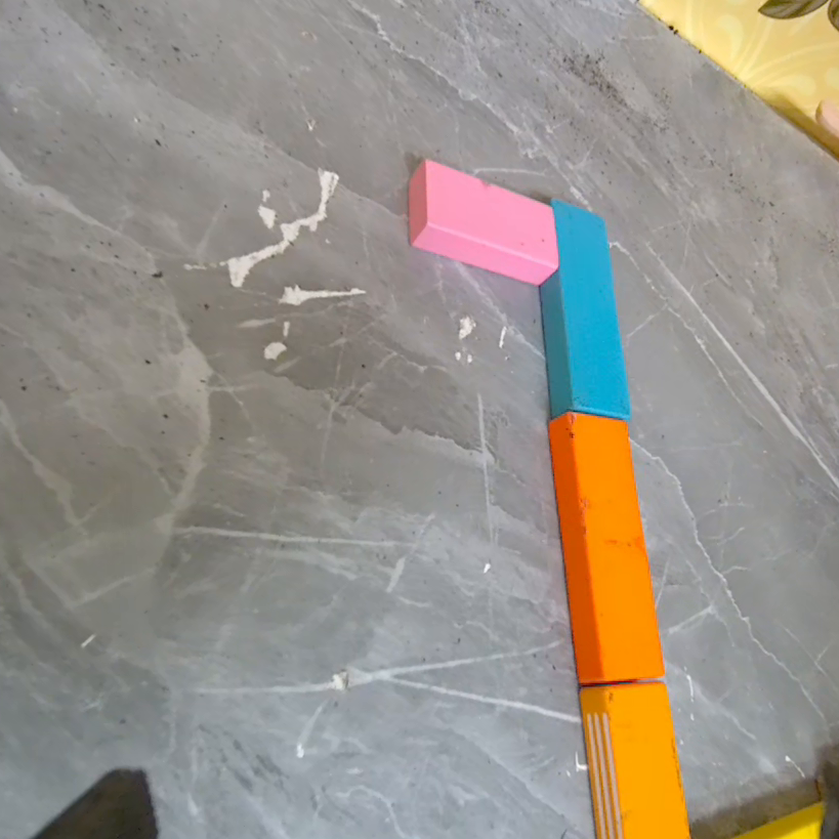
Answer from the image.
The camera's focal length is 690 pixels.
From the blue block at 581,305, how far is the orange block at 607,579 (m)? About 0.102m.
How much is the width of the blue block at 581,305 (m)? About 0.032m.
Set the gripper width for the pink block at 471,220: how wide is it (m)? About 0.031m.
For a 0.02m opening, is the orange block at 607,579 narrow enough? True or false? False.
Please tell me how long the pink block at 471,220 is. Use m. About 0.062m.
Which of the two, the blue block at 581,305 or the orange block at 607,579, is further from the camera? The blue block.
